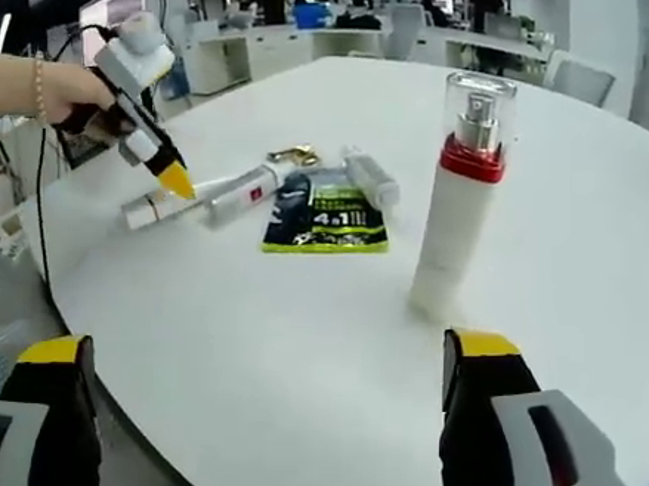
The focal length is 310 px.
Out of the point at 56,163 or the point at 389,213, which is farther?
the point at 56,163

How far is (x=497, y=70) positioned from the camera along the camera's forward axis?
254.6cm

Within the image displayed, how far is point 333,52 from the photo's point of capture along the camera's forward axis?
2.489m

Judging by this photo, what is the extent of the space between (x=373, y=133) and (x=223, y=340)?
0.395 metres

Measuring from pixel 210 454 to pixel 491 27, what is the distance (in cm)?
394.9

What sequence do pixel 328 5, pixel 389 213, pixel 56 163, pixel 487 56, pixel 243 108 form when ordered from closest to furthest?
pixel 389 213 < pixel 243 108 < pixel 56 163 < pixel 328 5 < pixel 487 56

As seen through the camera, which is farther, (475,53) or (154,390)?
(475,53)

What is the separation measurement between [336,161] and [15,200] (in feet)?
6.240

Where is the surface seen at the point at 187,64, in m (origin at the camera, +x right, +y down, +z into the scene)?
(-1.582, -2.121, 3.019)

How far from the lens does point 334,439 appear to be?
0.542 ft

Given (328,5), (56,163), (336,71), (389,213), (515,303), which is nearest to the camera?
(515,303)

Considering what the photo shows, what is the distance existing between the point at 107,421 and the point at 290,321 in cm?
16.6

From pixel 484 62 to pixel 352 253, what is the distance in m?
3.449

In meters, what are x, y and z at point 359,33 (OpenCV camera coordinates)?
(0.352, -1.623, 2.067)

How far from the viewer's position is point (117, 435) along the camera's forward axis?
0.160 m

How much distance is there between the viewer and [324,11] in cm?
220.9

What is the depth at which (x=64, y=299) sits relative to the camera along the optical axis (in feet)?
0.771

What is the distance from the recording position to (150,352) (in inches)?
8.11

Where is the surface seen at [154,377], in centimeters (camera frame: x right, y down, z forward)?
(-11.8, 10.4, 19.0)

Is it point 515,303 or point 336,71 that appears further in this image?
point 336,71

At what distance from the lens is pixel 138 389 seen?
0.181 metres

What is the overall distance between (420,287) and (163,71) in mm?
304

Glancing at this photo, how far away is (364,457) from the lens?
6.12 inches
